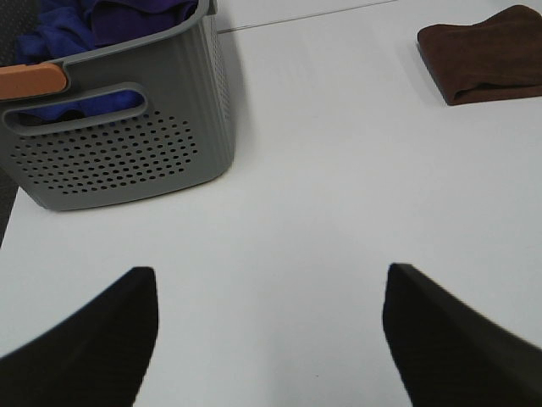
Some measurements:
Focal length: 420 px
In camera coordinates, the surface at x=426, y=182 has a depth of 44.7 centimeters.
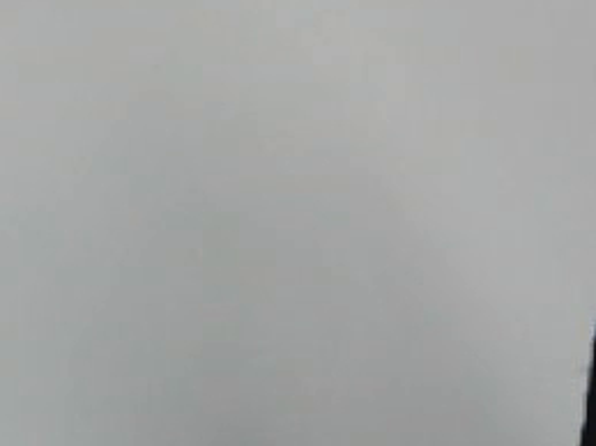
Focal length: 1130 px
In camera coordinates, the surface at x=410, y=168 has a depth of 38.7 centimeters.
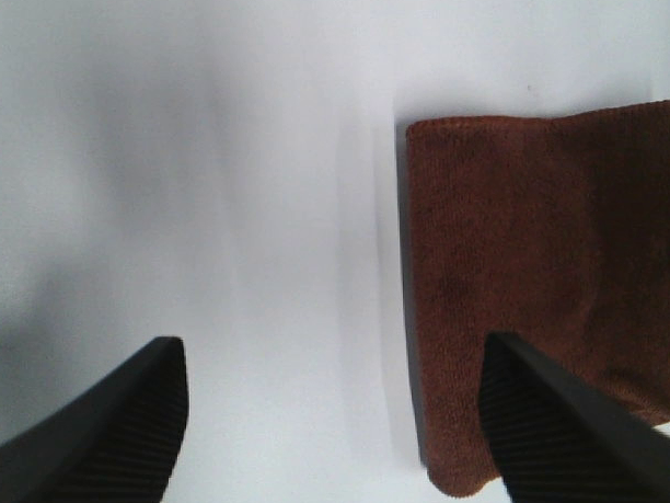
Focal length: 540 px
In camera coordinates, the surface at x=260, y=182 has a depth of 19.2 centimeters.
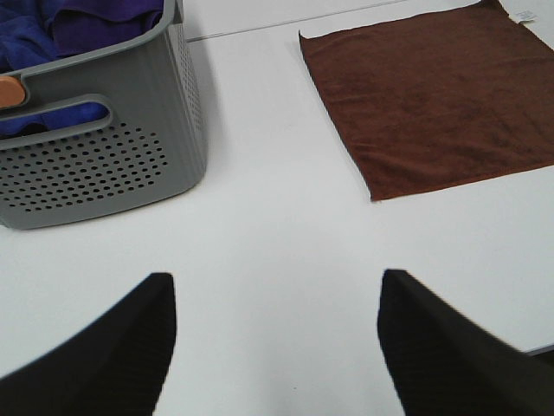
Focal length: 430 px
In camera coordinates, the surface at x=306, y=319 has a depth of 37.4 centimeters.
